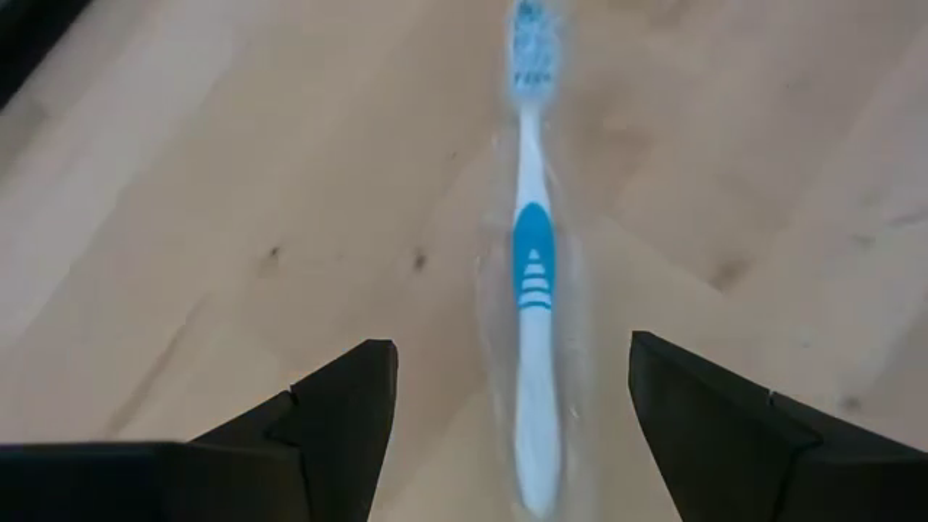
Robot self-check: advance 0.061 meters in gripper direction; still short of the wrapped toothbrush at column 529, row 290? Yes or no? No.
